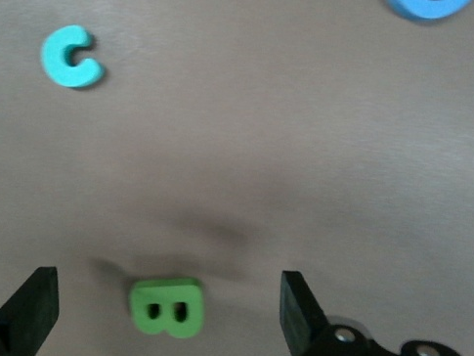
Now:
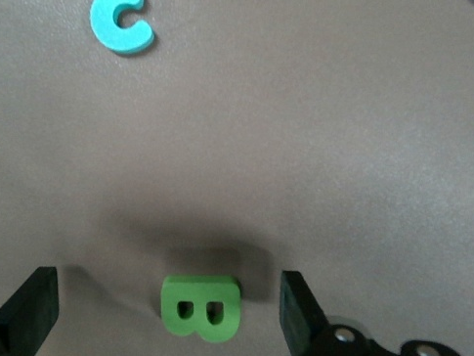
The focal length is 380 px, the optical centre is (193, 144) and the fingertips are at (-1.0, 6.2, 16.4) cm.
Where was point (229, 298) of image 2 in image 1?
[192, 298]
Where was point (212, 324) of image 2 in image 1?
[179, 322]
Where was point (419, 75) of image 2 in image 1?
[351, 81]
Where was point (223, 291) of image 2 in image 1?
[186, 293]
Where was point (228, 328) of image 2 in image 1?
[193, 324]
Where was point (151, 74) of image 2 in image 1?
[105, 103]
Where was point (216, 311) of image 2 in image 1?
[182, 309]
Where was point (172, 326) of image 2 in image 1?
[143, 326]
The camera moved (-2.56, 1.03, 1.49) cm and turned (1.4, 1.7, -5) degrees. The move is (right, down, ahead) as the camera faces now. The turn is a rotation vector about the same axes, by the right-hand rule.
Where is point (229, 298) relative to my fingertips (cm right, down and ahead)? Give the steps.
Same point in image 1: (192, 298)
Lens distortion: small
Corrected for the turn = (192, 298) rotated by (-1.4, -1.7, 5) degrees = (167, 308)
Parallax in x = 167 − 229 = -62 px
Pixels from centre = 167 − 193 = -26 px
Depth = (focal length × move right − pixels from centre × move ahead) / parallax = (380 × (-2.56) − (-26) × 1.49) / (-62) = (-972.8 − (-38.74)) / (-62) = -934.06 / (-62) = 15.1 cm
Right of the camera = (x − centre x) × depth / focal length = (229 − 193) × 15.1 / 380 = 1.4 cm
Down from the camera = (y − centre y) × depth / focal length = (298 − 144) × 15.1 / 380 = 6.1 cm
Offset = (right, down, depth) − fingertips = (1.4, 6.1, 15.1) − (-1.0, 6.2, 16.4) = (2.4, -0.1, -1.3) cm
Between the fingers? maybe
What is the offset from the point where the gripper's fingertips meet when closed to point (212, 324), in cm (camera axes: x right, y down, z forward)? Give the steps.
Same point in image 1: (179, 322)
Lens distortion: small
Corrected for the turn = (179, 322) rotated by (-1.4, -1.7, 5) degrees = (151, 331)
Parallax in x = 151 − 212 = -61 px
Pixels from centre = 151 − 193 = -42 px
Depth = (focal length × move right − pixels from centre × move ahead) / parallax = (380 × (-2.56) − (-42) × 1.49) / (-61) = (-972.8 − (-62.58)) / (-61) = -910.22 / (-61) = 14.9 cm
Right of the camera = (x − centre x) × depth / focal length = (212 − 193) × 14.9 / 380 = 0.7 cm
Down from the camera = (y − centre y) × depth / focal length = (324 − 144) × 14.9 / 380 = 7.1 cm
Offset = (right, down, depth) − fingertips = (0.7, 7.1, 14.9) − (-1.0, 6.2, 16.4) = (1.7, 0.9, -1.5) cm
Between the fingers? yes
